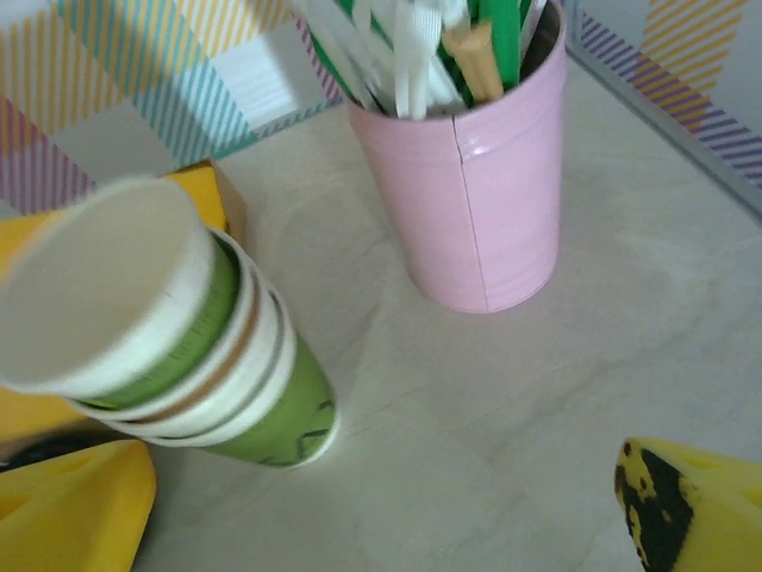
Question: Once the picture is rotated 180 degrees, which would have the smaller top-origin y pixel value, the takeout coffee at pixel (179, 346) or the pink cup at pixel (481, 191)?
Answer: The takeout coffee

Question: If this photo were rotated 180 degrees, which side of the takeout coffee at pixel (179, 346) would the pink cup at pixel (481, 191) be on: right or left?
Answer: Left

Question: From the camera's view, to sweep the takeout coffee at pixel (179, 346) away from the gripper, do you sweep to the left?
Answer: Yes

